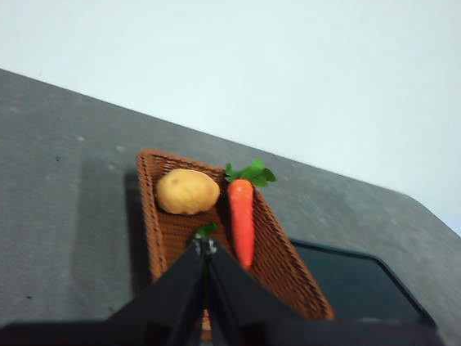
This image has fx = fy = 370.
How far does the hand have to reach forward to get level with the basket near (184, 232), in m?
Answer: It's 0.315 metres.
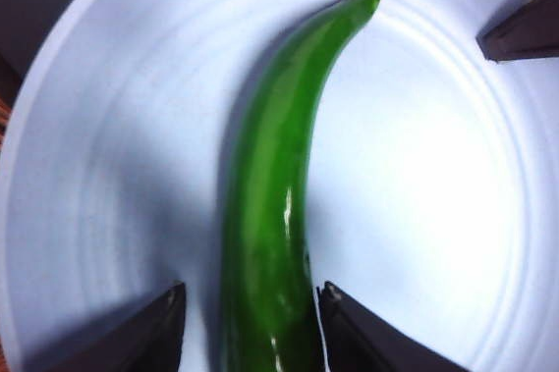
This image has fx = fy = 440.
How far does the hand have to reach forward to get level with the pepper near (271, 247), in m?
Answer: It's 0.010 metres.
